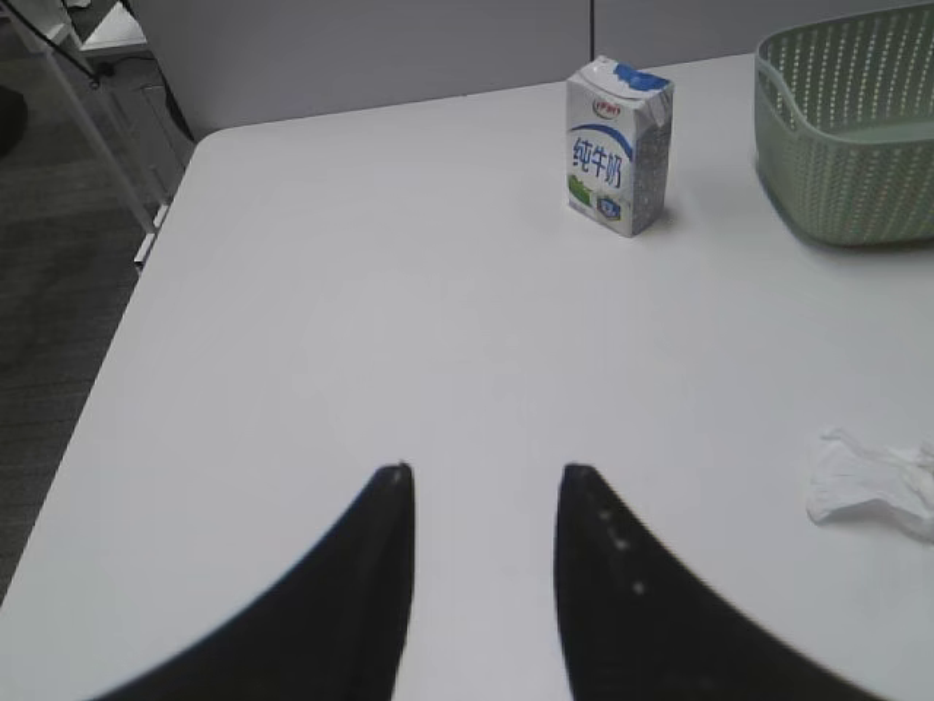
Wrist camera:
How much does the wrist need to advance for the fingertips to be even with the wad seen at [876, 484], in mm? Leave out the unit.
208
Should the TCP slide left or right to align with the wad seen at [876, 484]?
right
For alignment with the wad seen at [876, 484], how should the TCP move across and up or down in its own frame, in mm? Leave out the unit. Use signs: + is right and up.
[200, -130]
